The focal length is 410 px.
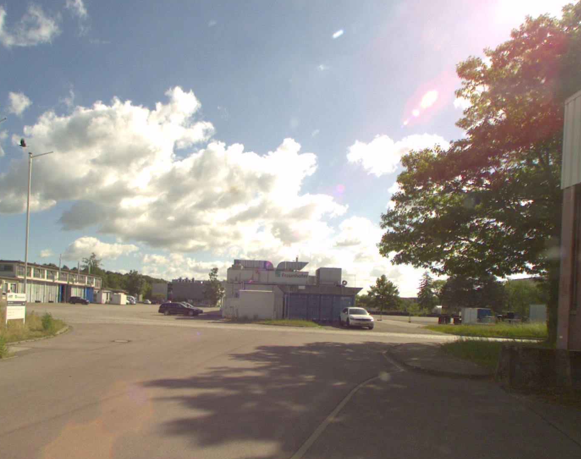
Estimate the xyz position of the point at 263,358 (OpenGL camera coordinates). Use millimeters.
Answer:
(-726, -3330, -10398)

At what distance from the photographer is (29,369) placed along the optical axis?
277 inches

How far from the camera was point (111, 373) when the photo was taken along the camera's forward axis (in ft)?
23.7

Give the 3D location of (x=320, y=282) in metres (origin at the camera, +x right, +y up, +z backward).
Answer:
(2.79, -5.55, -43.24)

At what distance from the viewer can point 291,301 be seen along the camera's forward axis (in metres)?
36.8

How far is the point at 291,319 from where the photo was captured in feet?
120

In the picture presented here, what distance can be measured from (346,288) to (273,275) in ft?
29.6

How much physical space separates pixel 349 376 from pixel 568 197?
18.1 feet

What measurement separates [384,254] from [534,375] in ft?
43.0

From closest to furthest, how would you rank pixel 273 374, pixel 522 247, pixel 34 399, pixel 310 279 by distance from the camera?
pixel 34 399 < pixel 273 374 < pixel 522 247 < pixel 310 279

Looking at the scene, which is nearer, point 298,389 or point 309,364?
point 298,389

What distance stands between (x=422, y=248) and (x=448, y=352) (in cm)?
778

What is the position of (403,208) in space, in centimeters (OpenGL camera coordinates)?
(479, 77, -1976)

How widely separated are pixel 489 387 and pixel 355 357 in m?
4.22

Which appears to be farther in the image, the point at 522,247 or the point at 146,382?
the point at 522,247

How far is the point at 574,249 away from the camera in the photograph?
916cm

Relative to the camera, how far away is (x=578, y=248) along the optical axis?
9137 mm

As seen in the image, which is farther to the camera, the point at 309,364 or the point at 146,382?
the point at 309,364

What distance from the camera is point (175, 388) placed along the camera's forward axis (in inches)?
252

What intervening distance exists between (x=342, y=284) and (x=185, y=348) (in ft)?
105

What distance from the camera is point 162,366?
8350 millimetres

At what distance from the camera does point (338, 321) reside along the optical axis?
36859 mm

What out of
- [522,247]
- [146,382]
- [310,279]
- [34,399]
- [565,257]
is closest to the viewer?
[34,399]
